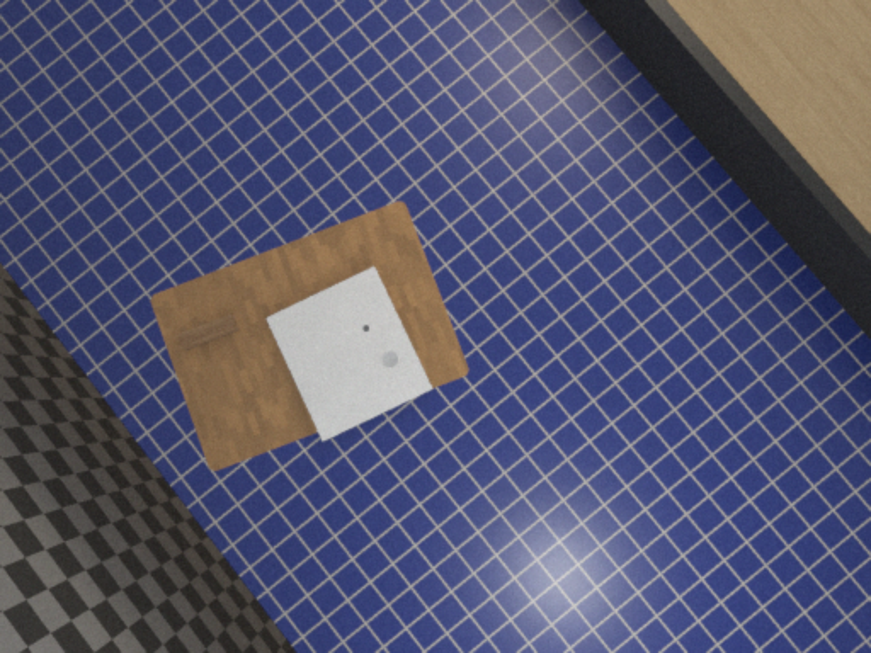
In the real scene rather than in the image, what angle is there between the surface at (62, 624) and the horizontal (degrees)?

90 deg

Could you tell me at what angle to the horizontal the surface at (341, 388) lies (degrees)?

0 deg

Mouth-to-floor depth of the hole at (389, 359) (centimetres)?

0.8 centimetres

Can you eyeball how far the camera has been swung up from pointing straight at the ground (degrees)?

5 deg

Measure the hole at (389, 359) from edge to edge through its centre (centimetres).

2.2 centimetres

